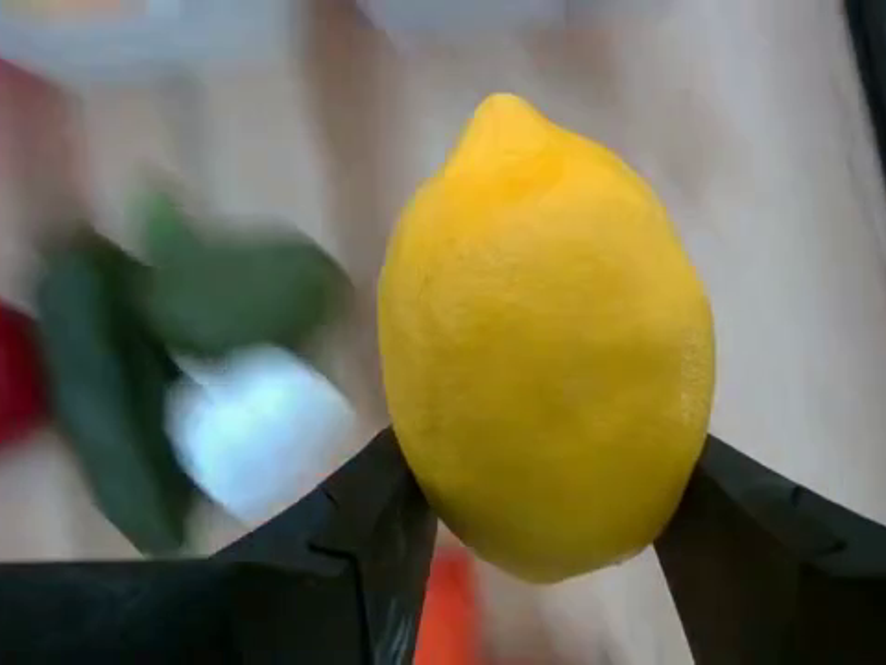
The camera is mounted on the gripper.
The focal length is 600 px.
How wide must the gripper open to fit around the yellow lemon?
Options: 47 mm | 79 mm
47 mm

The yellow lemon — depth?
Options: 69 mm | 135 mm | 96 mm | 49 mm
69 mm

